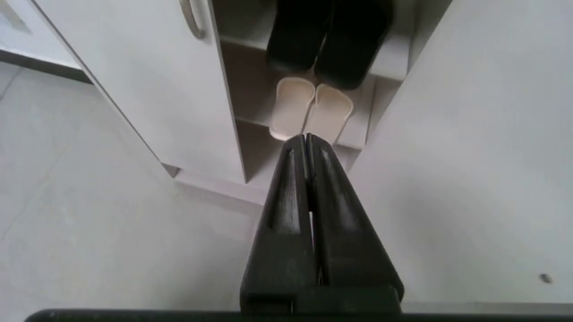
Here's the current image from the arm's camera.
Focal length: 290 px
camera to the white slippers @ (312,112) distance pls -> 71.1 centimeters.
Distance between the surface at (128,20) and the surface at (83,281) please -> 87.2 centimeters.
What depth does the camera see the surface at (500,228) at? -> 31.5 centimeters.
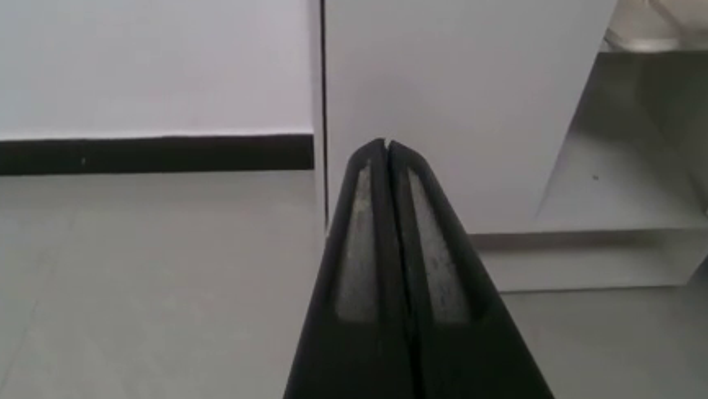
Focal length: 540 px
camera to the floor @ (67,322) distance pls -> 77.6 centimeters.
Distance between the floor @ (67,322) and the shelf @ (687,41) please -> 88.4 centimeters.
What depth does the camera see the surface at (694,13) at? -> 62.8 centimeters.
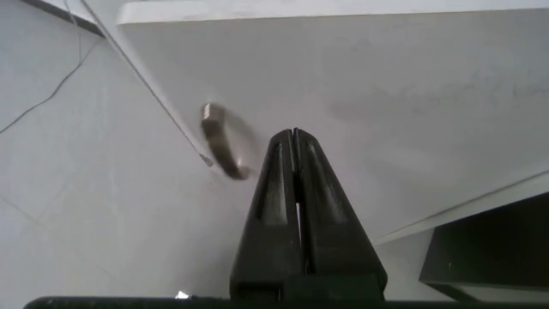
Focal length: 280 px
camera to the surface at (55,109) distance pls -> 119.2 centimeters.
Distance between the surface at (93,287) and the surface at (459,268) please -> 107.8 centimeters.
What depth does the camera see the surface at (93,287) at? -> 91.4 centimeters.
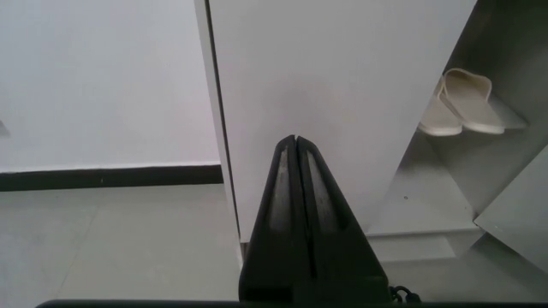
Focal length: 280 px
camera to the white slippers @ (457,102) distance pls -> 50.9 centimeters.
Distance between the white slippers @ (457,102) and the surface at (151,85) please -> 64.1 centimeters.
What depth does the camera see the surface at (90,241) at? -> 73.7 centimeters.
